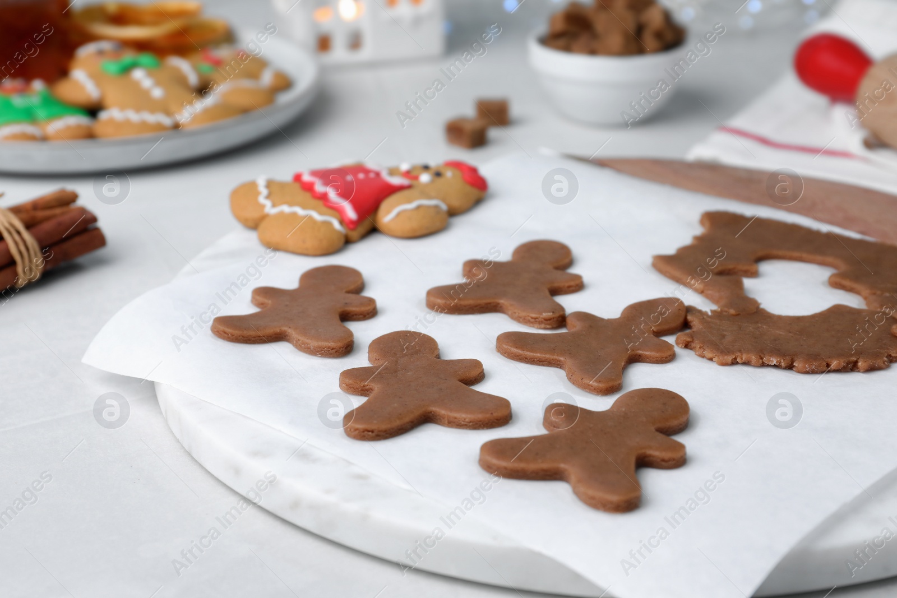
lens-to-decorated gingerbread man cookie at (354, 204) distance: 640 mm
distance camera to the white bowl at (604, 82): 807 mm
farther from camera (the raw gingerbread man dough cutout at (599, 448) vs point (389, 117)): point (389, 117)
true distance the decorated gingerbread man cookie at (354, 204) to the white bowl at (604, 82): 230 mm
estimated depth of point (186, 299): 583 mm
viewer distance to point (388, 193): 656 mm
